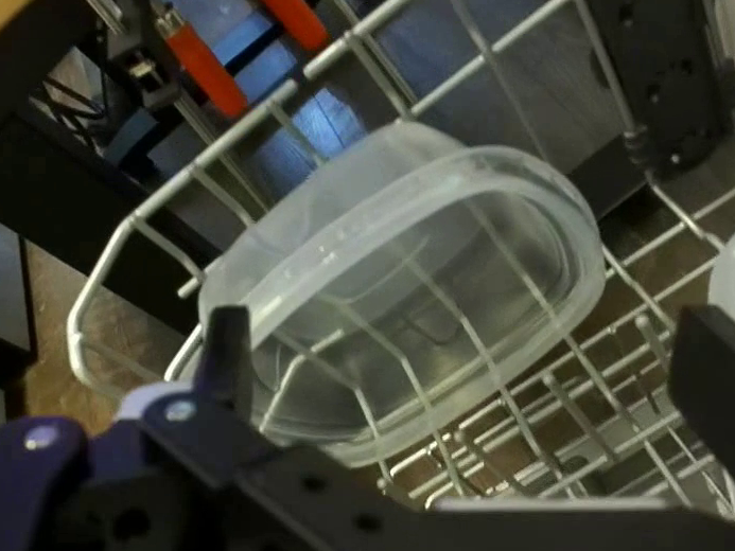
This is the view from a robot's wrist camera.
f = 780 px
Which sits closer to the camera, the spot at 565,502 or the rack @ 212,158, in this frame?
The spot at 565,502
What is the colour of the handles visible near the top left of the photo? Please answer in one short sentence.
The handles are orange-red.
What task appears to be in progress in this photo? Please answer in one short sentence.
A gripper appears to be loading or unloading a dish rack.
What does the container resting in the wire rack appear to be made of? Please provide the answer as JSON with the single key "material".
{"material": "plastic"}
